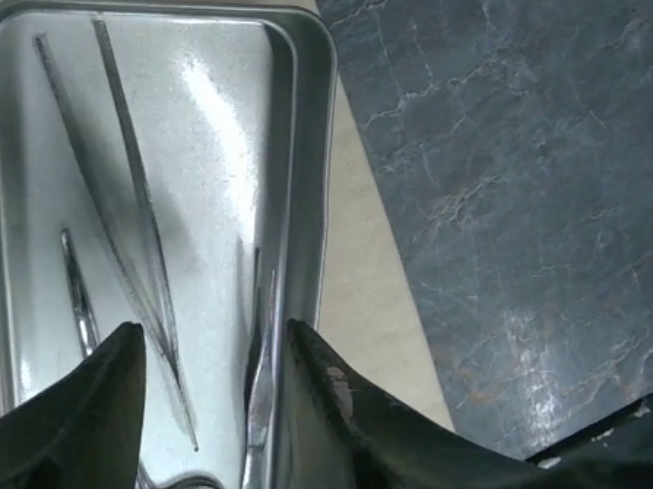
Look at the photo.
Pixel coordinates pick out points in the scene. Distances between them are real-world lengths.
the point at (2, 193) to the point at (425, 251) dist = 140 mm.
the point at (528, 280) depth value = 248 mm.
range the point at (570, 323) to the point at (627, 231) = 40 mm.
